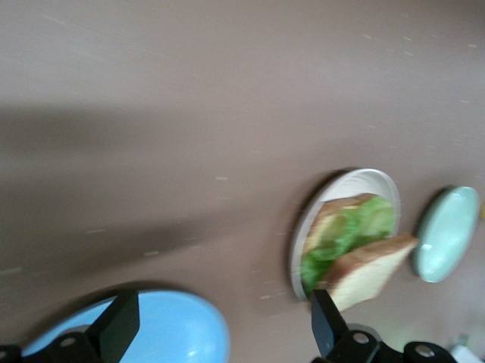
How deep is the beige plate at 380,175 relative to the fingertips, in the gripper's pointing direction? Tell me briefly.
Roughly 23.5 centimeters.
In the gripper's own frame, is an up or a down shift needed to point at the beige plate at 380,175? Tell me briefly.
Move the gripper up.
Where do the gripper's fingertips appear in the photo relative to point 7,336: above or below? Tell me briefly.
In the photo, the gripper's fingertips are above point 7,336.
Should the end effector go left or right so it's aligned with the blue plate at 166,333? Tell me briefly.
Left, that's it.
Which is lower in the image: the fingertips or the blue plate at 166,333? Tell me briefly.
The blue plate at 166,333 is lower in the image.
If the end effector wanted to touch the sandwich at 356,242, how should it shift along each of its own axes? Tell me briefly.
It's 14.8 centimeters right, 2.7 centimeters down and 19.7 centimeters forward.
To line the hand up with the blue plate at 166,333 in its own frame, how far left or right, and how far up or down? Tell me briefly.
Shift 6.9 centimeters left and 9.8 centimeters down.
